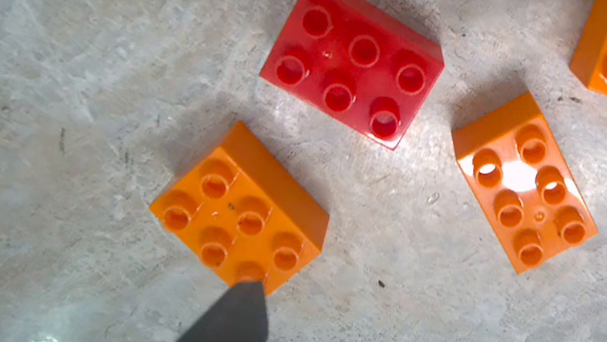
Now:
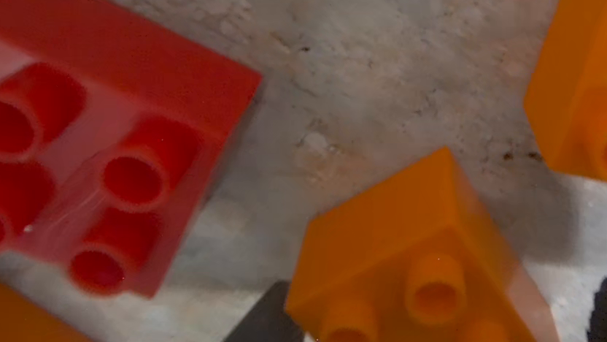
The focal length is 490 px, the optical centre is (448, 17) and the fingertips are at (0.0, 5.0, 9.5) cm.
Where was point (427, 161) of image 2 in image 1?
[519, 98]
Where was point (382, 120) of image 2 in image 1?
[497, 75]
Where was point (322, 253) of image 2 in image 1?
[468, 139]
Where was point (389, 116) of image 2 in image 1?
[500, 73]
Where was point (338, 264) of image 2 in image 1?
[480, 140]
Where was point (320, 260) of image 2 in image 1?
[469, 141]
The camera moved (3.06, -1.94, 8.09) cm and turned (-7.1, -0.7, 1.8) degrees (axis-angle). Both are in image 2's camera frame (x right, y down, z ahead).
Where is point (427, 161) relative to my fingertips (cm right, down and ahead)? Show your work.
Match in image 1: (519, 98)
Lens distortion: small
Corrected for the turn = (519, 98) rotated by (7.1, 0.7, -1.8) degrees = (526, 34)
Parallax in y = 34 - 161 = -127 px
Pixels from centre = 34 - 17 = 17 px
Depth = (focal length * move down - pixels from centre * move ahead) / parallax = (490 * (-1.94) - 17 * 8.09) / (-127) = (-950.6 - 137.53) / (-127) = -1088.13 / (-127) = 8.6 cm
Right of the camera = (x - centre x) * depth / focal length = (427 - 448) * 8.6 / 490 = -0.4 cm
Down from the camera = (y - centre y) * depth / focal length = (161 - 17) * 8.6 / 490 = 2.5 cm
From the fingertips = (right, down, depth) - fingertips = (-0.4, 2.5, 8.6) - (0.0, 5.0, 9.5) = (-0.4, -2.5, -0.9) cm
Between the fingers? no
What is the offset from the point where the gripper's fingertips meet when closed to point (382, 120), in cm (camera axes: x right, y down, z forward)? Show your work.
Match in image 1: (497, 75)
Lens distortion: small
Corrected for the turn = (497, 75) rotated by (7.1, 0.7, -1.8) degrees = (504, 12)
Parallax in x = 504 - 382 = 122 px
Pixels from centre = 504 - 448 = 56 px
Depth = (focal length * move right - pixels from centre * move ahead) / parallax = (490 * 3.06 - 56 * 8.09) / 122 = (1499.4 - 453.04) / 122 = 1046.36 / 122 = 8.6 cm
Right of the camera = (x - centre x) * depth / focal length = (382 - 448) * 8.6 / 490 = -1.2 cm
Down from the camera = (y - centre y) * depth / focal length = (120 - 17) * 8.6 / 490 = 1.8 cm
From the fingertips = (right, down, depth) - fingertips = (-1.2, 1.8, 8.6) - (0.0, 5.0, 9.5) = (-1.2, -3.2, -0.9) cm
Between the fingers? no
